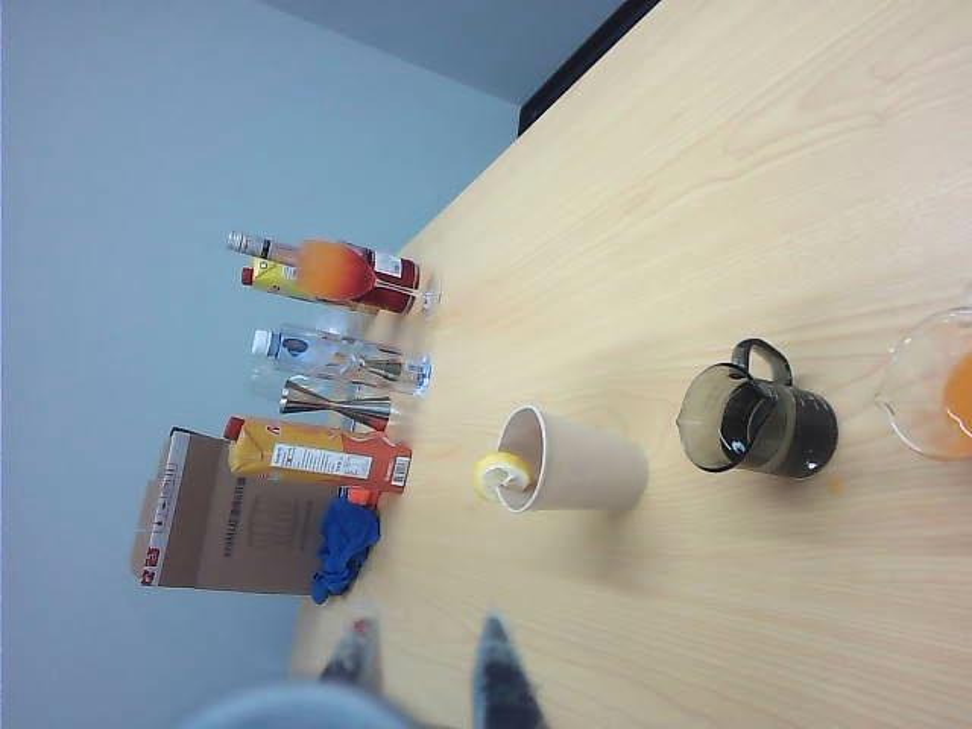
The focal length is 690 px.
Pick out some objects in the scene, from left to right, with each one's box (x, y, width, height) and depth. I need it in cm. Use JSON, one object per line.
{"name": "cardboard box", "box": [132, 428, 207, 167], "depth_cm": 116.6}
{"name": "clear plastic water bottle", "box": [252, 325, 179, 71], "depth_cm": 94.9}
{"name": "metal jigger", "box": [279, 378, 113, 53], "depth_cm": 111.7}
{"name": "wine glass", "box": [298, 240, 142, 76], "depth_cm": 95.2}
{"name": "blue cloth", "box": [311, 498, 69, 106], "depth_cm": 106.0}
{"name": "beige cup", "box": [498, 406, 151, 106], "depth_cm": 47.2}
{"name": "dark glass measuring cup", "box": [677, 339, 161, 139], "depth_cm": 38.9}

